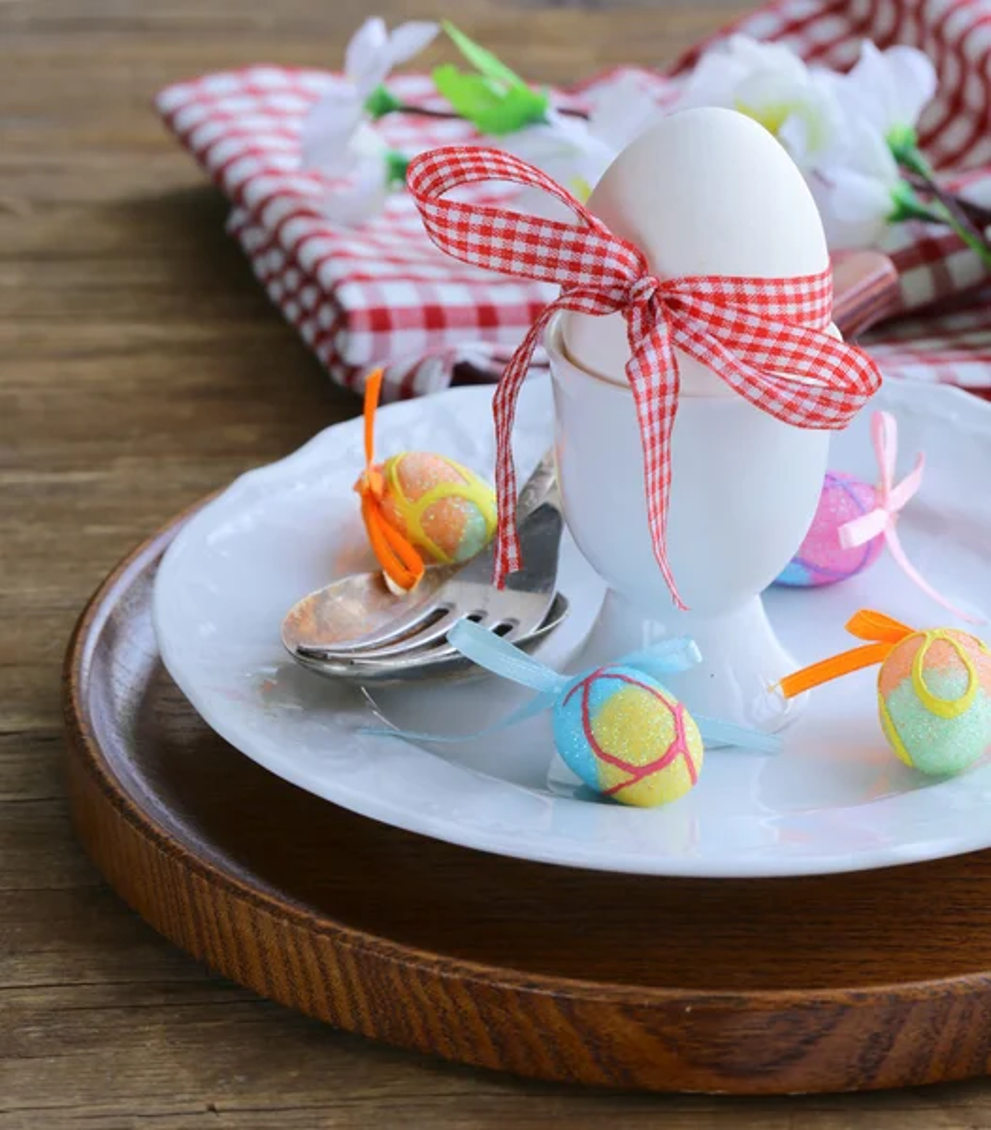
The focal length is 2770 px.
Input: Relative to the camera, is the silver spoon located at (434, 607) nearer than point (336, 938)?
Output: nope
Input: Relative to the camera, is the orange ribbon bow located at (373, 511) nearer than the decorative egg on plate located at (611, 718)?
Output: nope
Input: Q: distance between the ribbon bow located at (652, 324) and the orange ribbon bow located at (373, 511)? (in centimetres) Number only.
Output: 10.8
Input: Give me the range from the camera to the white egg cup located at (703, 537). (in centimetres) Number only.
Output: 50.2
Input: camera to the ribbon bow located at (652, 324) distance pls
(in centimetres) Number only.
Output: 47.9
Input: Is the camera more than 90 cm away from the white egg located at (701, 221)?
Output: nope
